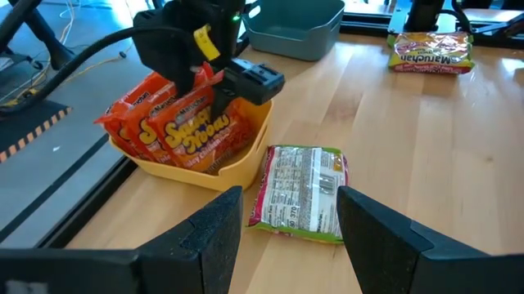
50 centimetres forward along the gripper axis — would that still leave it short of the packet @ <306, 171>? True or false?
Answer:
false
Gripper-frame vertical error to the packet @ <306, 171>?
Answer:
down by 8.5 centimetres
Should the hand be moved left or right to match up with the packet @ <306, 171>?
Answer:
right
